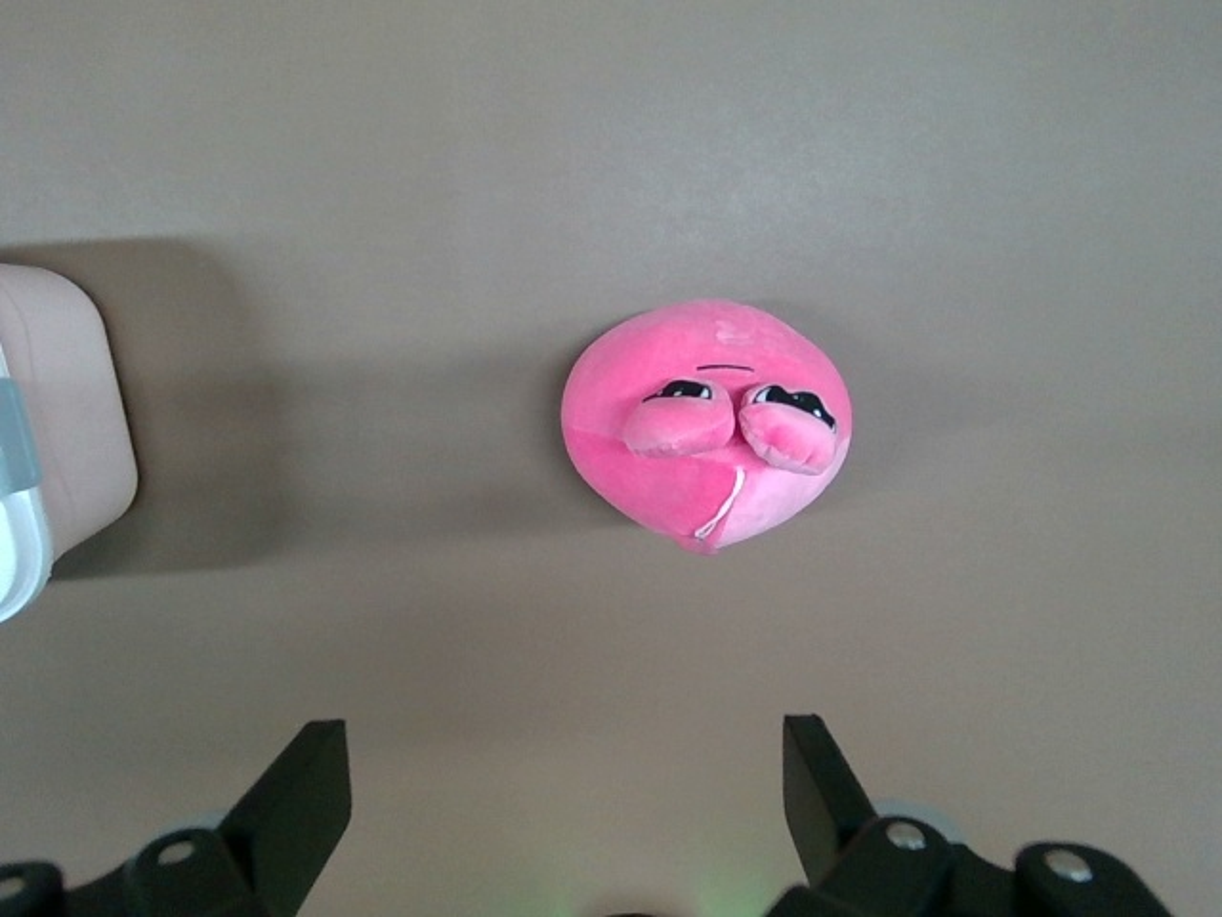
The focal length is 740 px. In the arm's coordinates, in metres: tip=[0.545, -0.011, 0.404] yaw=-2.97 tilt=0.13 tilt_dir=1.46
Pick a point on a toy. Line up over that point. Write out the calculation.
Toy: at (709, 428)
Spot straight below the gripper: (610, 444)
Gap right in the picture ~ 0.052 m
Gap up in the picture ~ 0.024 m
Picture right, in the arm's axes = (cos(yaw), sin(yaw)) = (cos(-2.97), sin(-2.97)) = (-0.985, -0.171)
Picture up, in the arm's axes = (-sin(yaw), cos(yaw)) = (0.171, -0.985)
Move = gap right * picture right + gap up * picture up = 0.052 * (-0.985, -0.171) + 0.024 * (0.171, -0.985) = (-0.047, -0.033) m
Target = tip + move = (0.545, -0.011) + (-0.047, -0.033) = (0.498, -0.044) m
Distance to move = sqrt((-0.047)**2 + (-0.033)**2) = 0.057 m
Lined up before moving (within 0.02 m)? 0.057 >= 0.02, so no
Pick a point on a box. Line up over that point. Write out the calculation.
Box: at (50, 440)
Spot straight below the gripper: (610, 444)
Gap right in the picture ~ -0.342 m
Gap up in the picture ~ 0.005 m
Picture right, in the arm's axes = (cos(yaw), sin(yaw)) = (cos(-2.97), sin(-2.97)) = (-0.985, -0.171)
Picture up, in the arm's axes = (-sin(yaw), cos(yaw)) = (0.171, -0.985)
Move = gap right * picture right + gap up * picture up = -0.342 * (-0.985, -0.171) + 0.005 * (0.171, -0.985) = (0.338, 0.054) m
Target = tip + move = (0.545, -0.011) + (0.338, 0.054) = (0.883, 0.043) m
Distance to move = sqrt(0.338**2 + 0.054**2) = 0.342 m
Lined up before moving (within 0.02 m)? 0.342 >= 0.02, so no
